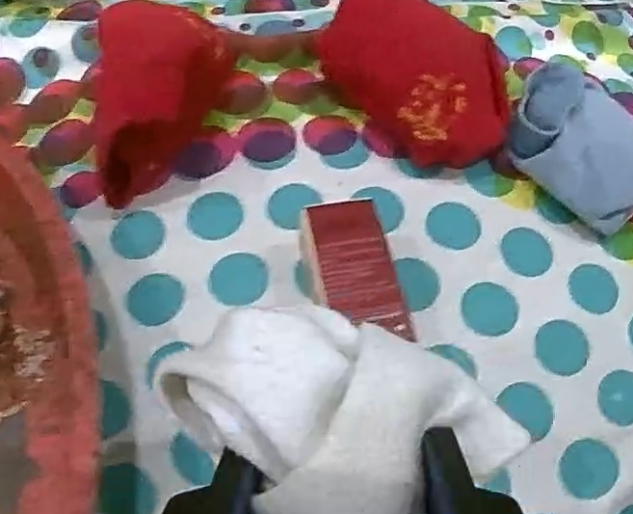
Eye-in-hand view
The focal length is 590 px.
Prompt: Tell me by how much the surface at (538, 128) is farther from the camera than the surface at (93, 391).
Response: 0.072 m behind.

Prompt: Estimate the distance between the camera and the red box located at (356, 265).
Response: Looks like 0.207 m.

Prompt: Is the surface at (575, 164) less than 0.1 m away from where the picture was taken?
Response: No

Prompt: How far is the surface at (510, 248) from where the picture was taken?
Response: 0.245 m or so.

